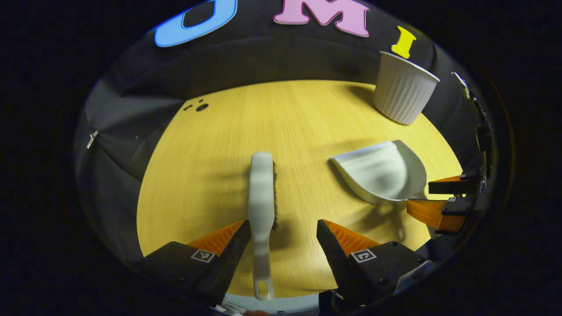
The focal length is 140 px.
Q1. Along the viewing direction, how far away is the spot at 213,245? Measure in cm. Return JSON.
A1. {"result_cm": 8.2}

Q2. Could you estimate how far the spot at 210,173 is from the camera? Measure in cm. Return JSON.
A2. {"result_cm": 26.6}

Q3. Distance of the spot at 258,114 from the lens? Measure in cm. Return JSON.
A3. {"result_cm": 37.3}

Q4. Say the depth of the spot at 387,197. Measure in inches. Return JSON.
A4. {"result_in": 8.0}

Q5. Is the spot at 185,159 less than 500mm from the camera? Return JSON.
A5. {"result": true}

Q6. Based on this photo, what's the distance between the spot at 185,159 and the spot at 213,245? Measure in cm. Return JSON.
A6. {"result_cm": 29.2}

